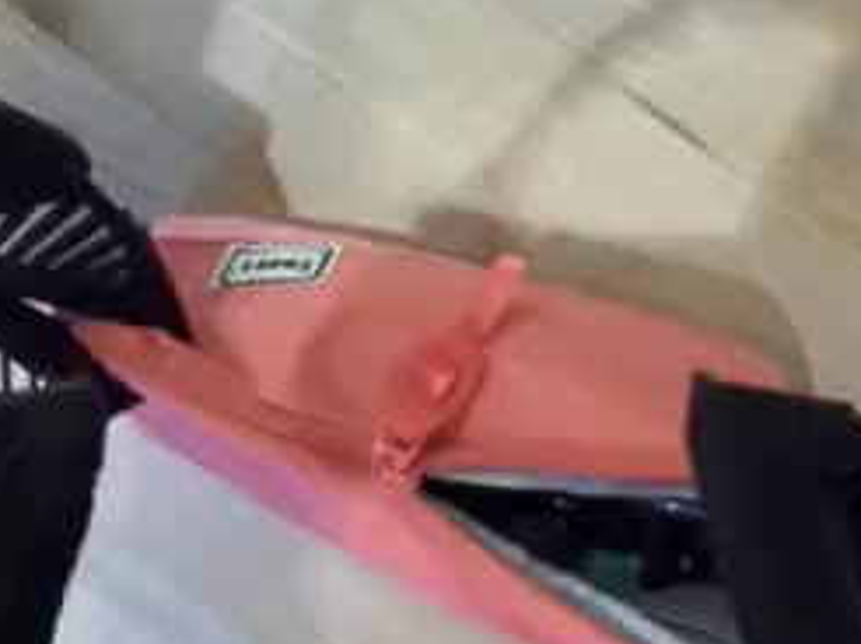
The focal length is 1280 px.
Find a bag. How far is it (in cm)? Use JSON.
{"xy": [435, 404], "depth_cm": 32.7}
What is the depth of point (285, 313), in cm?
35.5
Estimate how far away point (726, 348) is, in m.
0.357
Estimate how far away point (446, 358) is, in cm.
33.4
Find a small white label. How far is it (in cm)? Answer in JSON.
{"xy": [257, 264], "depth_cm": 37.8}
